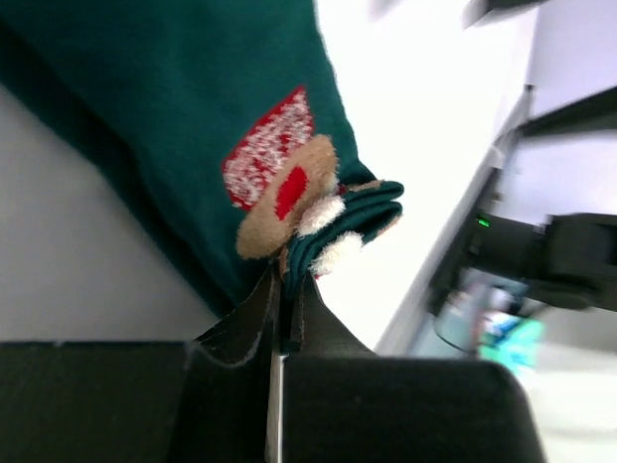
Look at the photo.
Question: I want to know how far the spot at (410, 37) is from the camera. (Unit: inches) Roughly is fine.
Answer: 8 in

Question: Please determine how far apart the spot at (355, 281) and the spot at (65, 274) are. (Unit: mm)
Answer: 170 mm

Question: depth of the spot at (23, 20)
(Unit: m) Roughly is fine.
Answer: 0.07 m

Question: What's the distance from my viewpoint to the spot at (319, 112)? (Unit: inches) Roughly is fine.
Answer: 5 in

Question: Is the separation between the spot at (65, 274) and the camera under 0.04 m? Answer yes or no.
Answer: no

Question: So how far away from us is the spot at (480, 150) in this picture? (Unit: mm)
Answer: 425 mm

